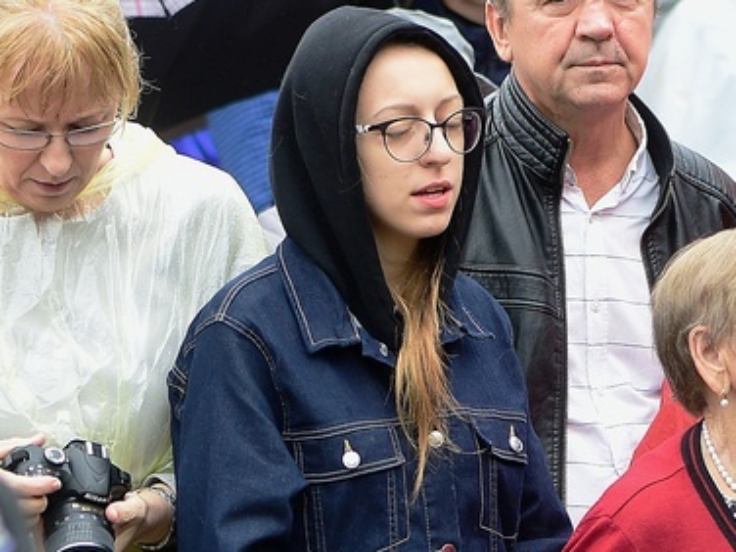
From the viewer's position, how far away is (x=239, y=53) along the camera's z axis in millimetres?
10702

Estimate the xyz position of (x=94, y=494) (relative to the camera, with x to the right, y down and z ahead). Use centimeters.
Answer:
(-41, 32, 702)

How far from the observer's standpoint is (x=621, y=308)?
330 inches

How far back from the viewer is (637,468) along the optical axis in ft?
23.6

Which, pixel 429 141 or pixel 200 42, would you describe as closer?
pixel 429 141

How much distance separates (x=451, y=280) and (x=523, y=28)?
45.2 inches

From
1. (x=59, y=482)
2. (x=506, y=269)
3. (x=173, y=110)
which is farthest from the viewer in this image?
(x=173, y=110)

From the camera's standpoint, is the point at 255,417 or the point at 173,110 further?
the point at 173,110

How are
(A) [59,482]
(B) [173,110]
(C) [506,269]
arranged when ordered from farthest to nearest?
(B) [173,110] → (C) [506,269] → (A) [59,482]

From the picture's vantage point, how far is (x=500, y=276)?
8401 millimetres

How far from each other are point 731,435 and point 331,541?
2.05 feet

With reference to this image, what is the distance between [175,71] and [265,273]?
328 cm

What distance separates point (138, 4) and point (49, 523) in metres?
2.99

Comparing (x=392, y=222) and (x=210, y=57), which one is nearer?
(x=392, y=222)

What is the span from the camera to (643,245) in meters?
8.55

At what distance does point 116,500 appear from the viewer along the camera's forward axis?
7.19m

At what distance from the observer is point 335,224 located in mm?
7404

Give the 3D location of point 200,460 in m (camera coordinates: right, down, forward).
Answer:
(-0.25, 0.28, 7.08)

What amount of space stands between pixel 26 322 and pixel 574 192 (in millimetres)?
1487

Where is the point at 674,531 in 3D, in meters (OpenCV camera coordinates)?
(0.45, 0.37, 6.89)

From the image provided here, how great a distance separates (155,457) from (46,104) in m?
0.69

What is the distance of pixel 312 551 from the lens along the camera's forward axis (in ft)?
23.5

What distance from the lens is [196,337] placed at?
7271 millimetres
